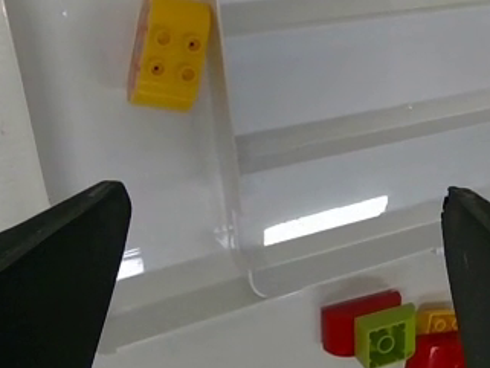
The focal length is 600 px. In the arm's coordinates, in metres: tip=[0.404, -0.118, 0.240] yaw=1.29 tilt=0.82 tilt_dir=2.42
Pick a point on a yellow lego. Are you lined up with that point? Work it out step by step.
Yellow lego: at (174, 22)
Spot straight below the gripper: (145, 107)
Gap right in the picture ≈ 0.015 m
Gap up in the picture ≈ 0.045 m
Picture right, in the arm's axes = (cos(yaw), sin(yaw)) = (cos(1.29), sin(1.29)) = (0.277, 0.961)
Picture up, in the arm's axes = (-sin(yaw), cos(yaw)) = (-0.961, 0.277)
Move = gap right * picture right + gap up * picture up = 0.015 * (0.277, 0.961) + 0.045 * (-0.961, 0.277) = (-0.039, 0.027) m
Goal = tip + move = (0.404, -0.118) + (-0.039, 0.027) = (0.365, -0.091) m
Length of the move = sqrt((-0.039)^2 + 0.027^2) = 0.047 m
Lined up (within 0.02 m)? 0.047 >= 0.02, so no
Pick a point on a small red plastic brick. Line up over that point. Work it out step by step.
Small red plastic brick: at (435, 362)
Spot straight below the gripper: (145, 107)
Gap right in the picture ≈ 0.204 m
Gap up in the picture ≈ -0.200 m
Picture right, in the arm's axes = (cos(yaw), sin(yaw)) = (cos(1.29), sin(1.29)) = (0.277, 0.961)
Picture up, in the arm's axes = (-sin(yaw), cos(yaw)) = (-0.961, 0.277)
Move = gap right * picture right + gap up * picture up = 0.204 * (0.277, 0.961) + (-0.200) * (-0.961, 0.277) = (0.249, 0.141) m
Goal = tip + move = (0.404, -0.118) + (0.249, 0.141) = (0.653, 0.023) m
Length of the move = sqrt(0.249^2 + 0.141^2) = 0.286 m
Lined up already (within 0.02 m)? 0.286 >= 0.02, so no
